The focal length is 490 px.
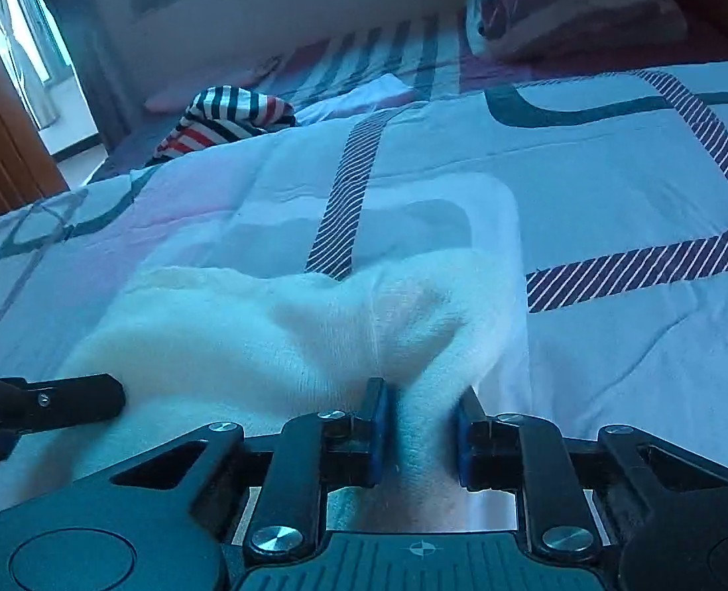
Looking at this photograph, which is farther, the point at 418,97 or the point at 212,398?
the point at 418,97

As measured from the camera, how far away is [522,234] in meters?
0.228

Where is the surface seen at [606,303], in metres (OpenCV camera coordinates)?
(0.097, 0.004, 0.183)

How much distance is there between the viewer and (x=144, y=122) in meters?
1.681

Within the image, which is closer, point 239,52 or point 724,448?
point 724,448

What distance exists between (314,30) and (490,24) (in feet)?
2.885

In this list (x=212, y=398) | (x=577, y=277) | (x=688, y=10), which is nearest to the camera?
(x=212, y=398)

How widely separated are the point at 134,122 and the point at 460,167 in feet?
6.773

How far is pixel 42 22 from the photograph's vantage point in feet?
10.336

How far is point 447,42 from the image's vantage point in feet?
4.208

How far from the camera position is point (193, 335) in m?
0.186

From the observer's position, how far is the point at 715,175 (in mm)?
211

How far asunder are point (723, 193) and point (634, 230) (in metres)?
0.060

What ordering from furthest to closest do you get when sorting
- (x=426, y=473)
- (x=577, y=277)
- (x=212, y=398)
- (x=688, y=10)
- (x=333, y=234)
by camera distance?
(x=688, y=10) → (x=333, y=234) → (x=577, y=277) → (x=212, y=398) → (x=426, y=473)

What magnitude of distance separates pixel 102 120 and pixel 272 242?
2.105 metres

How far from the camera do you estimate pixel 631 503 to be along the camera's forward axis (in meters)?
0.063

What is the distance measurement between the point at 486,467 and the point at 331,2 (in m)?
1.905

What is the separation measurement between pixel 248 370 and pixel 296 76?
148.9 cm

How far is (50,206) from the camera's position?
0.507 metres

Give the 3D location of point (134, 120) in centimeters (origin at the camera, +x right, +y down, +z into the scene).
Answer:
(-102.6, -74.9, 191.5)

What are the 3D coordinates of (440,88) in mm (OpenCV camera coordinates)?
(165, -465, 1035)

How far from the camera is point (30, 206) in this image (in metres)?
0.546

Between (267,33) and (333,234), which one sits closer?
(333,234)
